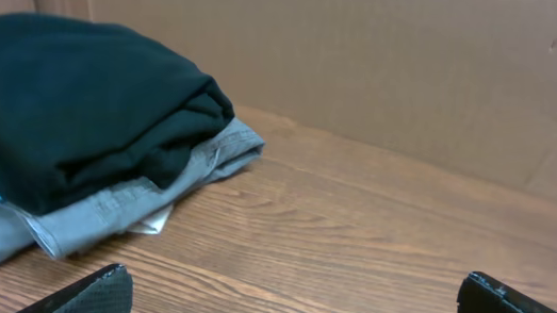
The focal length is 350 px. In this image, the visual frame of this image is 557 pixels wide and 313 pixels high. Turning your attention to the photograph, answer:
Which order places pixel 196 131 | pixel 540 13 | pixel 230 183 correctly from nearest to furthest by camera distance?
pixel 196 131
pixel 230 183
pixel 540 13

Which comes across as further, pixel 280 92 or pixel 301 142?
pixel 280 92

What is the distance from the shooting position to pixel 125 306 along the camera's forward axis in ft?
0.31

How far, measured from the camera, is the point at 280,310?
0.28 m

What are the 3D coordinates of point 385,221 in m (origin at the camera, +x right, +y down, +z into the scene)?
(0.133, 0.082, 0.422)

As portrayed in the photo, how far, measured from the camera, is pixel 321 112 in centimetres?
60.4

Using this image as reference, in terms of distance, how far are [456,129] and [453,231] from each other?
0.21 metres

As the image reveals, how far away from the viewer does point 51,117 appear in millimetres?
249

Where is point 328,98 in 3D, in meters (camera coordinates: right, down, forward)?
(0.086, -0.099, 0.588)

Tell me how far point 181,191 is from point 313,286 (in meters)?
0.15

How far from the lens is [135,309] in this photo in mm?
257

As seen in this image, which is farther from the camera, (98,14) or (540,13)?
(98,14)

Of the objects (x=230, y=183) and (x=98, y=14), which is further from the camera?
(x=98, y=14)

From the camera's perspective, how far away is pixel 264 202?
400 mm

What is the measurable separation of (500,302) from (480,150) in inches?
23.07

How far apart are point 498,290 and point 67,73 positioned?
30.4 cm

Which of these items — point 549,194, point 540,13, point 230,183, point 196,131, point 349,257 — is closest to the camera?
point 196,131

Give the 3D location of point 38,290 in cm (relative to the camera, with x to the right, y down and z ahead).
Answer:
(-17.1, 9.6, 25.4)

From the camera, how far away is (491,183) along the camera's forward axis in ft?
1.95

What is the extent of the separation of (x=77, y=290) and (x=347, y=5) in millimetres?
524

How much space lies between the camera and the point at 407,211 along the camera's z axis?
453mm

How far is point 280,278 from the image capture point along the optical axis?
12.24 inches

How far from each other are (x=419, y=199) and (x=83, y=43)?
0.44 m
